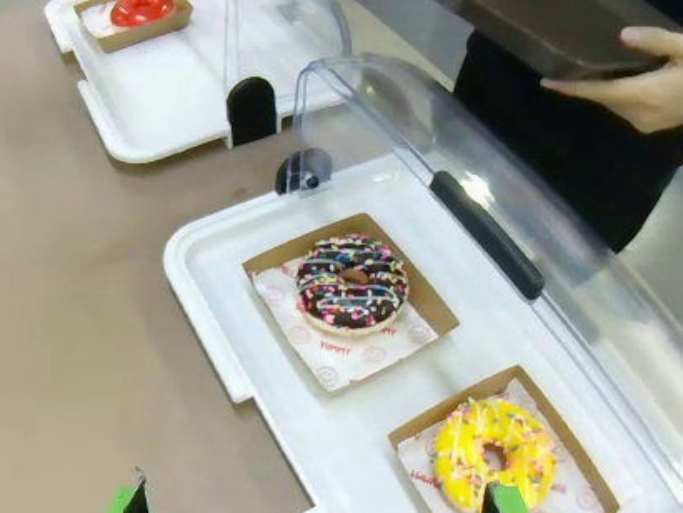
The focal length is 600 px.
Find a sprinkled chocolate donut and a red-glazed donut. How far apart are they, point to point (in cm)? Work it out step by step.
Sprinkled chocolate donut: pixel (353, 290), depth ≈ 48.6 cm
Red-glazed donut: pixel (142, 7), depth ≈ 73.1 cm
Offset in the image plane ≈ 49.3 cm
Depth offset = 73.1 - 48.6 = 24.5 cm
Straight-line distance = √(offset in the image plane² + depth offset²) = √(49.3² + 24.5²) = 55.1 cm
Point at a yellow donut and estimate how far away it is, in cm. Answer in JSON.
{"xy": [490, 427], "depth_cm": 42.7}
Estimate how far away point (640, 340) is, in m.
0.302
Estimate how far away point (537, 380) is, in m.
0.488
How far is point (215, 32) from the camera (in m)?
0.749
